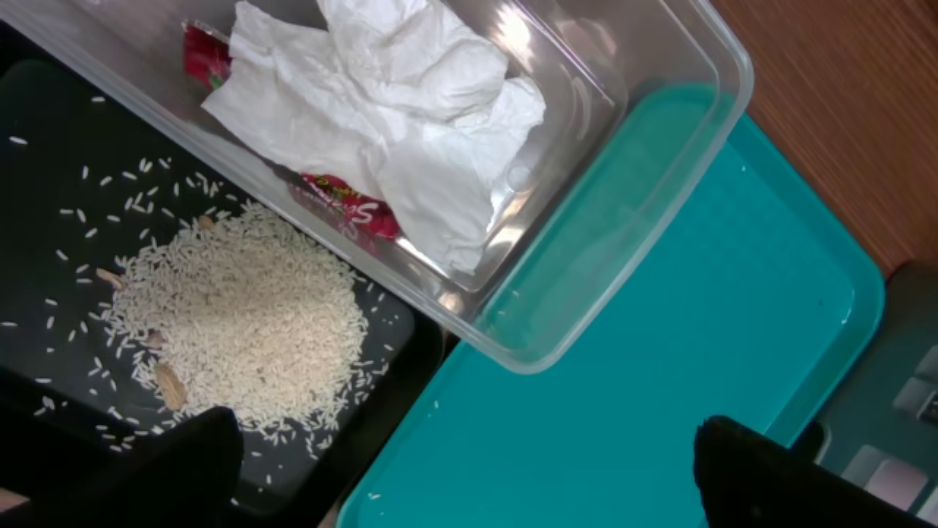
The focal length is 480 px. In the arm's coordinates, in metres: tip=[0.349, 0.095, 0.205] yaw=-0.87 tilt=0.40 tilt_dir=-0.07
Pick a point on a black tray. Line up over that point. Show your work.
Black tray: pixel (82, 132)
Where the gripper would land: (391, 295)
Gap right in the picture ≈ -0.144 m
Gap up in the picture ≈ 0.073 m
Picture right, in the arm's axes = (cos(yaw), sin(yaw)) = (cos(-0.87), sin(-0.87)) = (0.645, -0.764)
Picture up, in the arm's axes = (-sin(yaw), cos(yaw)) = (0.764, 0.645)
Move = gap right × picture right + gap up × picture up = -0.144 × (0.645, -0.764) + 0.073 × (0.764, 0.645) = (-0.037, 0.157) m
Target = tip + move = (0.349, 0.095) + (-0.037, 0.157) = (0.312, 0.252) m
Length of the move = √((-0.037)² + 0.157²) = 0.161 m
Already lined up (within 0.02 m)? 0.161 ≥ 0.02, so no
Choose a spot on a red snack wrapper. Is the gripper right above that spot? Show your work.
Red snack wrapper: pixel (207, 59)
Where the gripper would land: (391, 295)
Gap right in the picture ≈ -0.076 m
Gap up in the picture ≈ 0.105 m
Picture right, in the arm's axes = (cos(yaw), sin(yaw)) = (cos(-0.87), sin(-0.87)) = (0.645, -0.764)
Picture up, in the arm's axes = (-sin(yaw), cos(yaw)) = (0.764, 0.645)
Move = gap right × picture right + gap up × picture up = -0.076 × (0.645, -0.764) + 0.105 × (0.764, 0.645) = (0.031, 0.126) m
Target = tip + move = (0.349, 0.095) + (0.031, 0.126) = (0.380, 0.221) m
Length of the move = √(0.031² + 0.126²) = 0.130 m
Lined up (within 0.02 m)? 0.130 ≥ 0.02, so no
